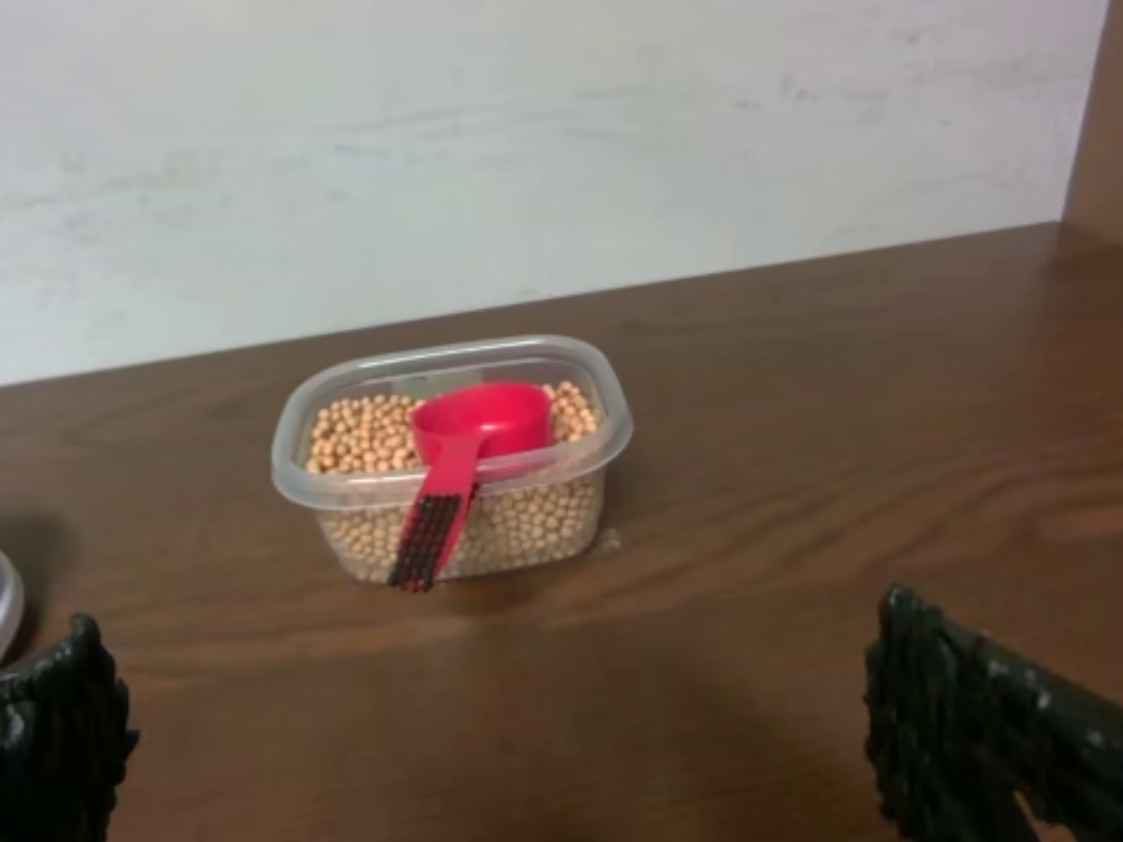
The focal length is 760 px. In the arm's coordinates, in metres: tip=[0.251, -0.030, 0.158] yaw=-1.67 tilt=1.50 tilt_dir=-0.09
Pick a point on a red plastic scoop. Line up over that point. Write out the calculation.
Red plastic scoop: at (513, 412)
Where the gripper would land: below the image
Offset right in the image ≈ 0.002 m
Offset up in the image ≈ 0.249 m
Image right, in the arm's axes = (cos(yaw), sin(yaw)) = (cos(-1.67), sin(-1.67)) = (-0.099, -0.995)
Image up, in the arm's axes = (-sin(yaw), cos(yaw)) = (0.995, -0.099)
Move = offset right × image right + offset up × image up = 0.002 × (-0.099, -0.995) + 0.249 × (0.995, -0.099) = (0.248, -0.027) m
Target = tip + move = (0.251, -0.030) + (0.248, -0.027) = (0.499, -0.057) m
Distance to move = √(0.248² + (-0.027)²) = 0.249 m
Lined up already (within 0.02 m)? 0.249 ≥ 0.02, so no
